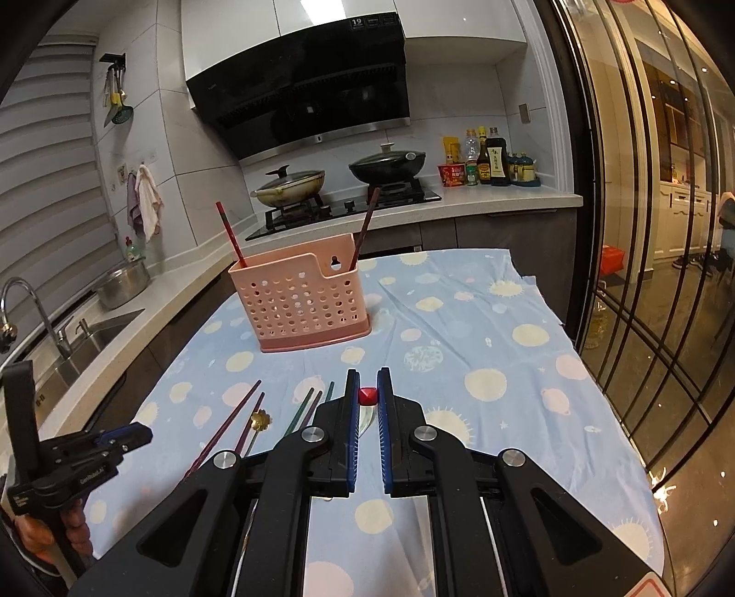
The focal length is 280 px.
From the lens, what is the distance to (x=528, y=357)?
1.035 ft

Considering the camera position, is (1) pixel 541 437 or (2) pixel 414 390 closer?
(1) pixel 541 437

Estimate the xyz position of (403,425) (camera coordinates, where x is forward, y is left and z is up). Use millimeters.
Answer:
(89, -11, -39)

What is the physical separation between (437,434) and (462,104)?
1553 millimetres

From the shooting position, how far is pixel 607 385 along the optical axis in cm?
79.9

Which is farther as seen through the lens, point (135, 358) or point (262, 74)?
point (262, 74)

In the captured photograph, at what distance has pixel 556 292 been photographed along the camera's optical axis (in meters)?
0.990

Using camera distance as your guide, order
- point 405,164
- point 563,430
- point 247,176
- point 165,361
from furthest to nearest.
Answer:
point 247,176
point 405,164
point 165,361
point 563,430

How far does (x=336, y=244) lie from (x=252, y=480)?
0.381m

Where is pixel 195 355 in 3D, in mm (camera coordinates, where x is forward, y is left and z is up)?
(466, 329, -89)

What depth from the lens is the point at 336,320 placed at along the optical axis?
1.364 feet

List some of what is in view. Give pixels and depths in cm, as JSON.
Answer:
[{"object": "red chopstick", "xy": [368, 396], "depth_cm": 12.2}]

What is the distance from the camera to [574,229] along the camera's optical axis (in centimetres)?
84.8

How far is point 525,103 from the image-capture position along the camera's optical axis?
0.883 m

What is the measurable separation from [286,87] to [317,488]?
1.261 m

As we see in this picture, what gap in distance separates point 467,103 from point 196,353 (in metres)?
1.535

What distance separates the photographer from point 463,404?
28.2cm

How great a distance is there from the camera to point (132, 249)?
2.901 ft
